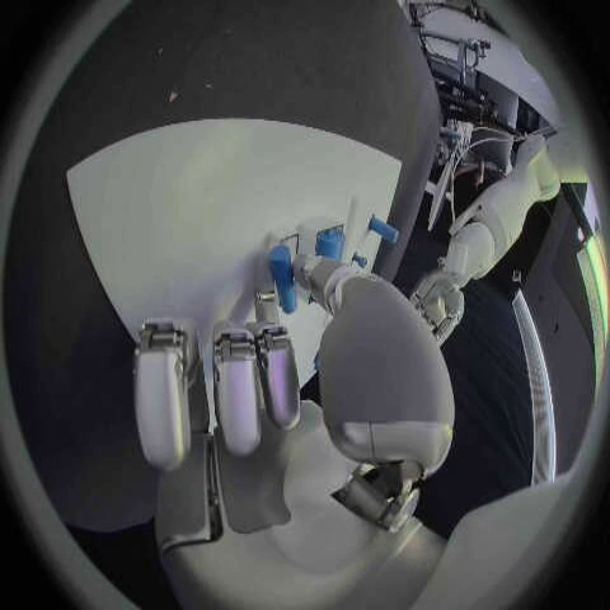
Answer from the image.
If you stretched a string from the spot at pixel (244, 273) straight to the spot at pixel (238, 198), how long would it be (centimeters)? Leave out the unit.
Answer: 4.7
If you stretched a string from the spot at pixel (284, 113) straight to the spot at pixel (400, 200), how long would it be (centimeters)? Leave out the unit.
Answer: 35.2
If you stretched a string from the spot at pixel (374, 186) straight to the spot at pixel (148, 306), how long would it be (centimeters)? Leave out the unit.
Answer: 27.0
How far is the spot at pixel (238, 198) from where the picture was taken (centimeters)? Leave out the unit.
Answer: 9.9
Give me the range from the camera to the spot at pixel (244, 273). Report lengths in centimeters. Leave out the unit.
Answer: 13.0
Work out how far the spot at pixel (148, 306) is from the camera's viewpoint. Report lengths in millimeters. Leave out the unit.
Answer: 81
